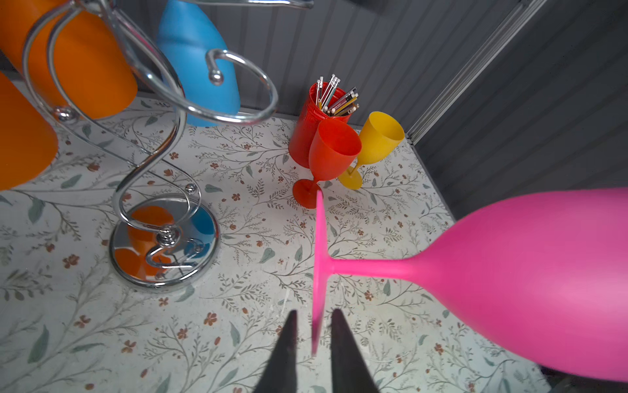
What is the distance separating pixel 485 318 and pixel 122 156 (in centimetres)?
53.0

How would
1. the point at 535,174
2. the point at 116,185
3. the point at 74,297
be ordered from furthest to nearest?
the point at 535,174, the point at 116,185, the point at 74,297

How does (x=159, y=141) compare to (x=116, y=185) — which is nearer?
(x=116, y=185)

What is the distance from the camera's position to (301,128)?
1.572ft

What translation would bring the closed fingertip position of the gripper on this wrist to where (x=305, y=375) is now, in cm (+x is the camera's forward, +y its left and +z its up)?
(23.2, 1.2, -19.6)

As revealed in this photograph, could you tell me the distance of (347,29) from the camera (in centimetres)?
50.9

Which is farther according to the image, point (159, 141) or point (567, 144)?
point (567, 144)

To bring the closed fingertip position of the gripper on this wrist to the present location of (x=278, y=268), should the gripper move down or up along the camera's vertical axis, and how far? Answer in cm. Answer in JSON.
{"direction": "down", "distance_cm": 6.9}

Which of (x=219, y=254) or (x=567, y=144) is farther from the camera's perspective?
(x=567, y=144)

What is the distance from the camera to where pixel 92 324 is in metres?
0.273

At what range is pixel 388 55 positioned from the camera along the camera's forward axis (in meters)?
0.583

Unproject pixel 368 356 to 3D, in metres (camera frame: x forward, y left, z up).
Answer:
(0.371, -0.090, -0.251)

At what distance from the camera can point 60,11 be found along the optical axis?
12.1 centimetres

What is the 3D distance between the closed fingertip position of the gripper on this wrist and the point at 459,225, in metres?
0.082

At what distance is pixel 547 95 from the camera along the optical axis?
0.528 m

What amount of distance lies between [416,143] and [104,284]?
945 millimetres

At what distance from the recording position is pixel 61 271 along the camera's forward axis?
0.288 meters

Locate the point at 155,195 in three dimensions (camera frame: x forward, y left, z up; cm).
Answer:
(38.1, 27.6, 0.2)

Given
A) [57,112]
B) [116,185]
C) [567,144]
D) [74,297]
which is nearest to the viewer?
[57,112]

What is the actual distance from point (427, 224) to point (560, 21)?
52.8 cm

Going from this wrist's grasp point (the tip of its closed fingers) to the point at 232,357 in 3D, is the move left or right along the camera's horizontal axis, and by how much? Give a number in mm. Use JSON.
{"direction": "left", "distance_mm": 113}

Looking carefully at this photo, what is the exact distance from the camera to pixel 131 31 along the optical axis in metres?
0.138

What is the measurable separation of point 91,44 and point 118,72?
3.2cm

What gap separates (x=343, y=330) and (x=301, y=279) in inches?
13.16

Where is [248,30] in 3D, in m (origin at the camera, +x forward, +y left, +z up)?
(0.465, 0.139, 0.327)

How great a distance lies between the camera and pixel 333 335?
78 mm

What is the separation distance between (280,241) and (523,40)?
30.47 inches
